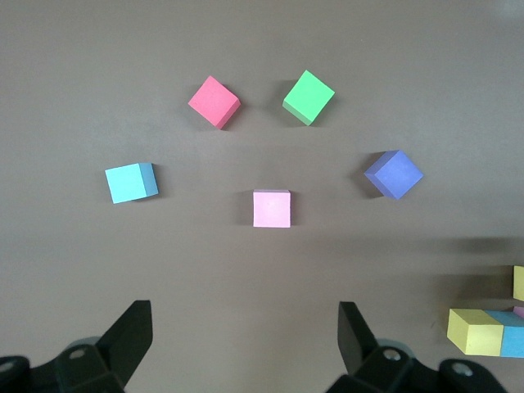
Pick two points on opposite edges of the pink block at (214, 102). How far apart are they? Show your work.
Real size ≈ 5.9 cm
Edge pixels: (203, 116), (226, 89)
Size in pixels = √((226 − 203)² + (116 − 89)²) = 35 px
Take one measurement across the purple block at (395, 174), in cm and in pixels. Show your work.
Real size ≈ 7.4 cm
Edge pixels: (379, 158), (409, 188)
Size in pixels = √((409 − 379)² + (188 − 158)²) = 42 px
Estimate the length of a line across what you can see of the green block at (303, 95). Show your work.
Real size ≈ 5.8 cm
Edge pixels: (293, 87), (322, 109)
Size in pixels = √((322 − 293)² + (109 − 87)²) = 36 px
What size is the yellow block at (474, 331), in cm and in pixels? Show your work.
Real size ≈ 8.3 cm
Edge pixels: (473, 353), (477, 309)
Size in pixels = √((477 − 473)² + (353 − 309)²) = 44 px
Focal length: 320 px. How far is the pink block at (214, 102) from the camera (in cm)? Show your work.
Depth = focal length × real size ÷ size in pixels = 320 × 5.9 ÷ 35 = 53.9 cm
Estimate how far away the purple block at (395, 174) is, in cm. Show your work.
Depth = focal length × real size ÷ size in pixels = 320 × 7.4 ÷ 42 = 56.4 cm
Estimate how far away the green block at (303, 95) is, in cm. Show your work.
Depth = focal length × real size ÷ size in pixels = 320 × 5.8 ÷ 36 = 51.6 cm
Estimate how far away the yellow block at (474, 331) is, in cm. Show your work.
Depth = focal length × real size ÷ size in pixels = 320 × 8.3 ÷ 44 = 60.4 cm
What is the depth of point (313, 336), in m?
0.63
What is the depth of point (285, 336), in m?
0.63
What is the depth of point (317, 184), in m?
0.59
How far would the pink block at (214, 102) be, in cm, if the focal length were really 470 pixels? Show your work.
Depth = focal length × real size ÷ size in pixels = 470 × 5.9 ÷ 35 = 79.2 cm
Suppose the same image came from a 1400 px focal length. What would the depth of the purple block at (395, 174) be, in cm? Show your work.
Depth = focal length × real size ÷ size in pixels = 1400 × 7.4 ÷ 42 = 246.7 cm
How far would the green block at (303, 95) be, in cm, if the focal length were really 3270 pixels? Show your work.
Depth = focal length × real size ÷ size in pixels = 3270 × 5.8 ÷ 36 = 526.8 cm
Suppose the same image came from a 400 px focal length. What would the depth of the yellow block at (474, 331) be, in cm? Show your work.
Depth = focal length × real size ÷ size in pixels = 400 × 8.3 ÷ 44 = 75.5 cm
